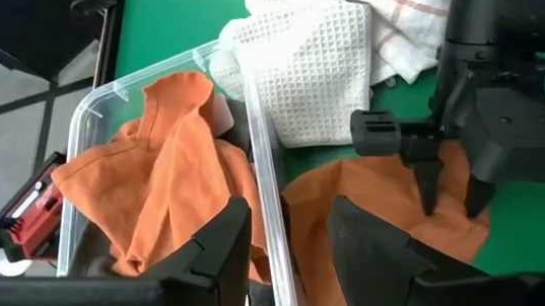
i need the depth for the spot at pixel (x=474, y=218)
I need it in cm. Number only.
31.2

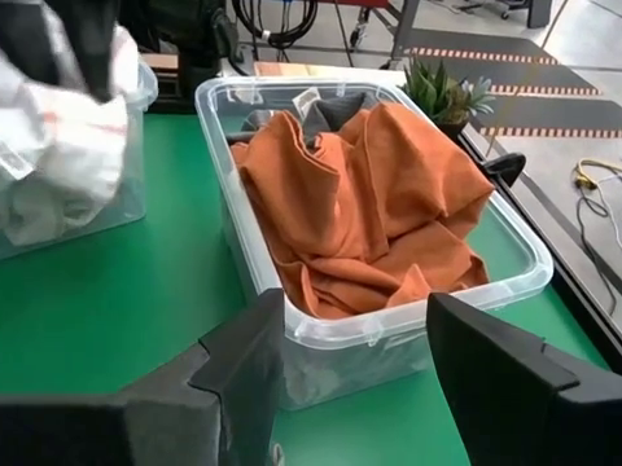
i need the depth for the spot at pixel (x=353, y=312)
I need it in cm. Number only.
26.9

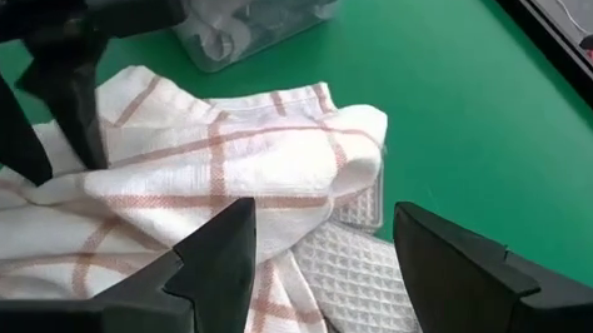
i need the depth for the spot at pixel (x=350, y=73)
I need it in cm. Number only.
35.1

